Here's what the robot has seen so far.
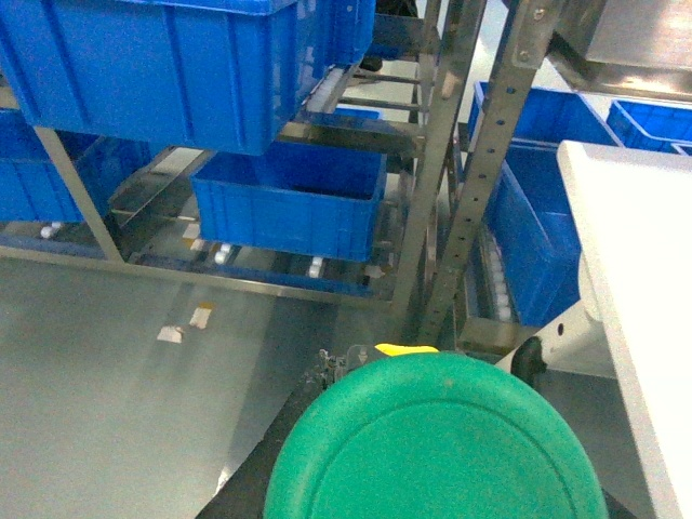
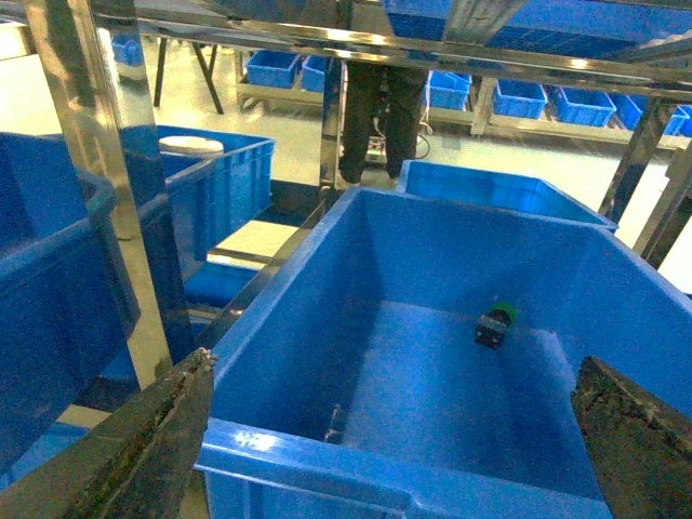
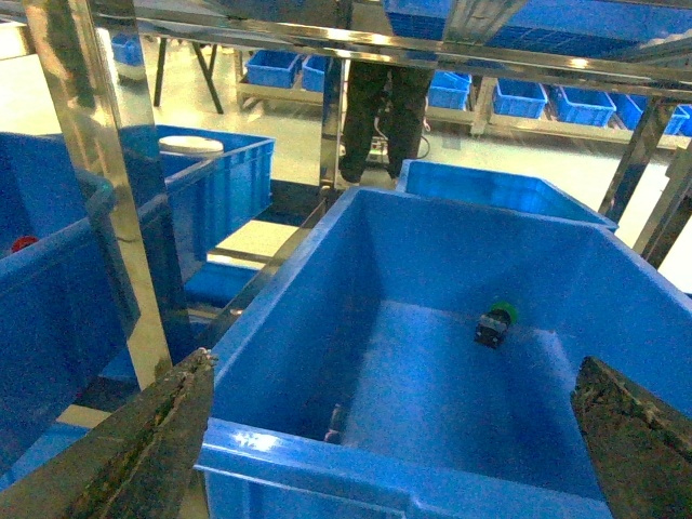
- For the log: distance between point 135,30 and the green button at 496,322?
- 51.0 centimeters
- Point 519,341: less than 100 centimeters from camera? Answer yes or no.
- yes
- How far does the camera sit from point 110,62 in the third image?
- 23.2 centimeters
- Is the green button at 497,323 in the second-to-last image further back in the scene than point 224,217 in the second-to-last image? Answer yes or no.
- no
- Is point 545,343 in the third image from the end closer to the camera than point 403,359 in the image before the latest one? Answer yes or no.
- no
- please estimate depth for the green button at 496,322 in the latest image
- 58.5 centimeters
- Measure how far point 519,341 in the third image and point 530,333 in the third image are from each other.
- 3.1 centimeters
